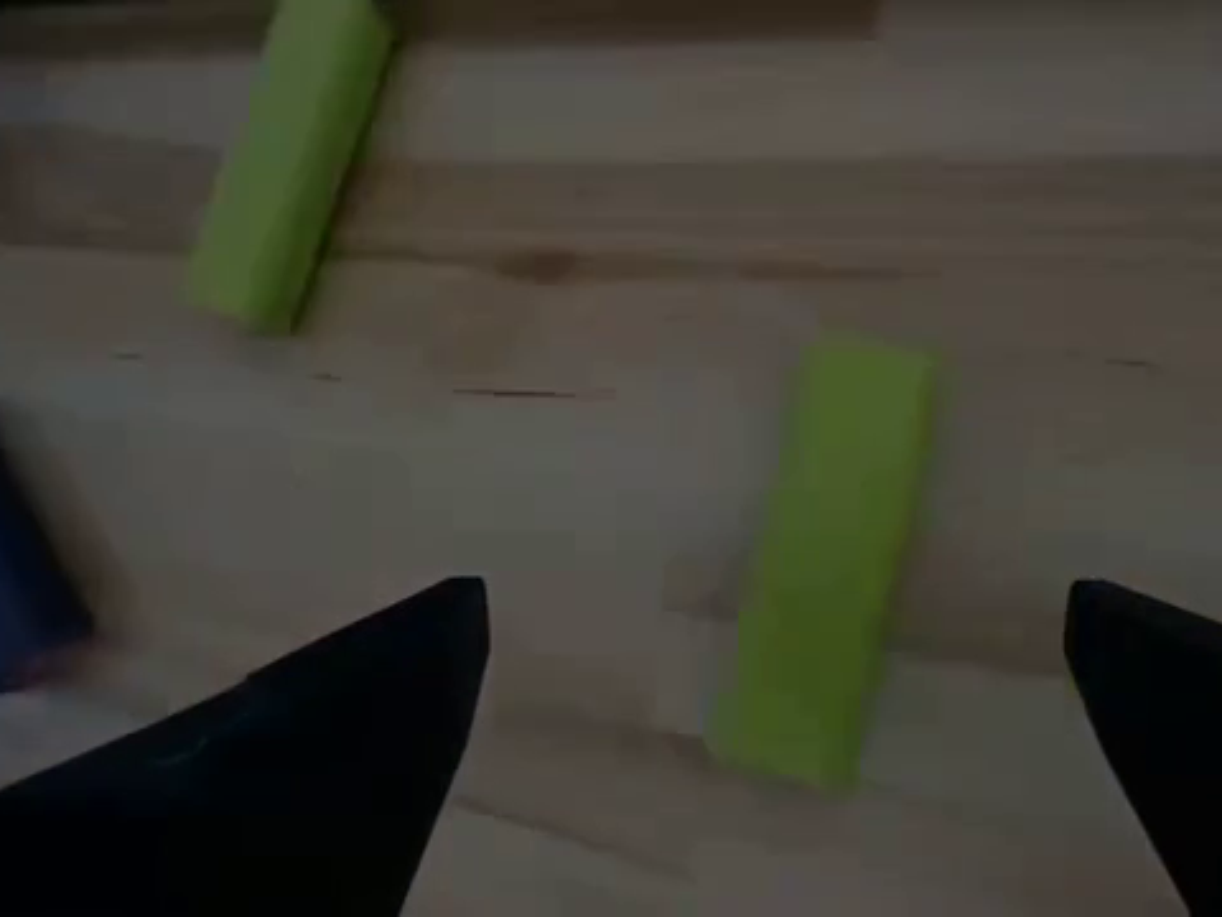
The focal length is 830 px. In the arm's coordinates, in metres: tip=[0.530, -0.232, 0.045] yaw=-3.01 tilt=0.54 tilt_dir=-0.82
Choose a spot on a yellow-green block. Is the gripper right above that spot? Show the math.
Yellow-green block: pixel (826, 561)
Where the gripper would land: (830, 585)
Offset right in the picture ~ 0.000 m
Offset up in the picture ~ 0.004 m
Picture right, in the arm's axes = (cos(yaw), sin(yaw)) = (cos(-3.01), sin(-3.01)) = (-0.991, -0.131)
Picture up, in the arm's axes = (-sin(yaw), cos(yaw)) = (0.131, -0.991)
Move = offset right * picture right + offset up * picture up = 0.000 * (-0.991, -0.131) + 0.004 * (0.131, -0.991) = (0.001, -0.004) m
Target = tip + move = (0.530, -0.232) + (0.001, -0.004) = (0.531, -0.236) m
Length of the move = sqrt(0.001**2 + (-0.004)**2) = 0.004 m
Lined up (within 0.02 m)? 0.004 < 0.02, so yes
